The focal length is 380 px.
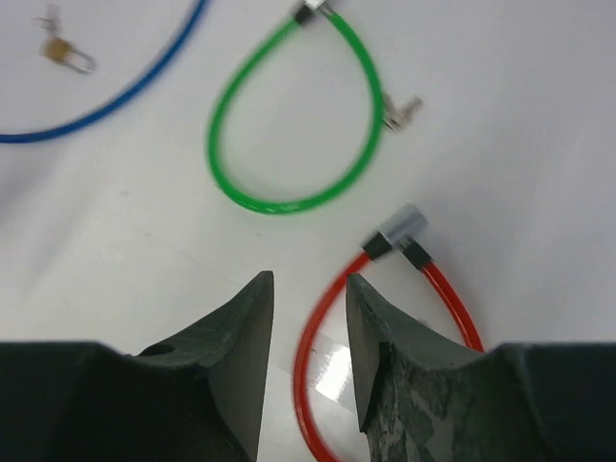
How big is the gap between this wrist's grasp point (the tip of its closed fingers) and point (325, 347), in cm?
22.0

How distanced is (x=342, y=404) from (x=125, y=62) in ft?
1.536

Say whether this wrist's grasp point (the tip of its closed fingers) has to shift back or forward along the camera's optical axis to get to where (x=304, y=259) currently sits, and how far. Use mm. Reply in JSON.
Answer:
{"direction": "forward", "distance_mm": 222}

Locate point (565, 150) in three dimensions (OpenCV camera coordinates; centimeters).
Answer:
(23.2, -7.8, 34.1)

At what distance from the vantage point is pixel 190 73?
0.441 metres

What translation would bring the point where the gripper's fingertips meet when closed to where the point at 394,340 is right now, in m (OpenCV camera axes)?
(0.019, 0.004, -0.068)

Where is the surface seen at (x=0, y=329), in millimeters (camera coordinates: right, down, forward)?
(-359, 109, 431)

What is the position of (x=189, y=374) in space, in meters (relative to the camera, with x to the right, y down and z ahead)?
(-0.017, 0.019, 0.052)

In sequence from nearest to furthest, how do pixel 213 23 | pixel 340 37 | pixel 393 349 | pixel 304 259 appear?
pixel 393 349, pixel 304 259, pixel 340 37, pixel 213 23

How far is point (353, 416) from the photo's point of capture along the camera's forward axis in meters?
0.335

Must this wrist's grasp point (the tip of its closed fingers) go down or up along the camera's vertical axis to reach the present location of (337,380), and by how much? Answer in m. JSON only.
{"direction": "down", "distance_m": 0.114}

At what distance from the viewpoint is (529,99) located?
1.167ft

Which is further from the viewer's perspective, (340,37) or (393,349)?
(340,37)

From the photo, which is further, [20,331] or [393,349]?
[20,331]

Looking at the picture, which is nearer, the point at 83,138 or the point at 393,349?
the point at 393,349

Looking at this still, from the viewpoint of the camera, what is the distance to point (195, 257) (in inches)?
15.57

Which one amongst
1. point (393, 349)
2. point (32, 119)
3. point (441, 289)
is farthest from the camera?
point (32, 119)

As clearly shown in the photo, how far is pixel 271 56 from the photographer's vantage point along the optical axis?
422 millimetres

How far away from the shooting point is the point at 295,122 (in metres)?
0.401

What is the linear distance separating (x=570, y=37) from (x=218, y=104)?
35.9 centimetres

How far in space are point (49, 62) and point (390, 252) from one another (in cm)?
50.5

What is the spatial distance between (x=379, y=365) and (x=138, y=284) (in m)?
0.384

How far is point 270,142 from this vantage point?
402 mm

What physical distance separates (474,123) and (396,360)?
35.4 centimetres

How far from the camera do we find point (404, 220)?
33.8 centimetres

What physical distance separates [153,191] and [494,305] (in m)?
0.367

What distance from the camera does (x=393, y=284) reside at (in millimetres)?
350
